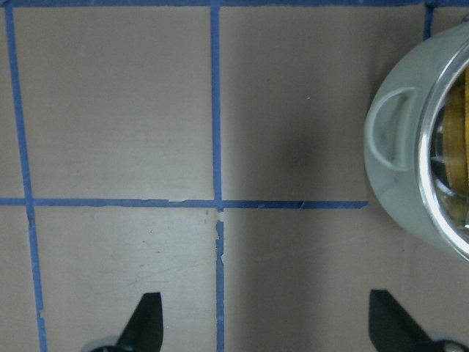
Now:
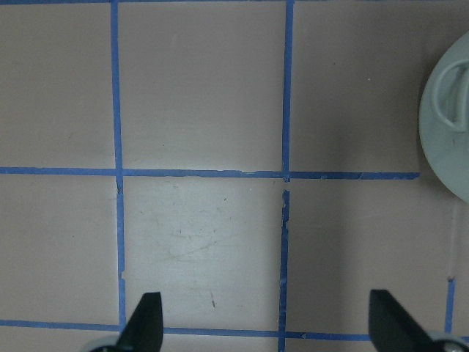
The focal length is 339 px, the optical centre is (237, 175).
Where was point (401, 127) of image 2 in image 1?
[346, 151]
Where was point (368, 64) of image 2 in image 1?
[308, 79]
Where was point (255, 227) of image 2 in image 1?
[186, 262]
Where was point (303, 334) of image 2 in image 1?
out of view
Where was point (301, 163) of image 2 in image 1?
[235, 191]
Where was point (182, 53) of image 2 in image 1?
[93, 65]
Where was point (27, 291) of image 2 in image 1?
out of view
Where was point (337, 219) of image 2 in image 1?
[277, 252]
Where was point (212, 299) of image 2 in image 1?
hidden
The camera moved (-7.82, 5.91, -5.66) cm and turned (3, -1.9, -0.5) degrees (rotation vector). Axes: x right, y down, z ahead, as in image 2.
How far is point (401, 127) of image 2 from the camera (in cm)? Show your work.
Same point in image 1: (346, 151)
Lens distortion: small
With the camera's turn undone = (346, 151) rotated by (-3, 1.9, 0.5) degrees = (358, 170)
Shift in x = 358 - 401 = -43 px
Pixels from centre = 358 - 237 = 121 px
Depth = (focal length × move right - pixels from centre × move ahead) / shift = (339 × (-7.82) - 121 × (-5.66)) / (-43) = (-2650.98 - (-684.86)) / (-43) = -1966.12 / (-43) = 45.7 cm
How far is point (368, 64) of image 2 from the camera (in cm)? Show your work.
Same point in image 1: (308, 79)
Lens distortion: small
With the camera's turn undone = (308, 79) rotated by (-3, 1.9, 0.5) degrees = (320, 98)
Shift in x = 320 - 368 = -48 px
Pixels from centre = 320 - 237 = 83 px
Depth = (focal length × move right - pixels from centre × move ahead) / shift = (339 × (-7.82) - 83 × (-5.66)) / (-48) = (-2650.98 - (-469.78)) / (-48) = -2181.2 / (-48) = 45.4 cm
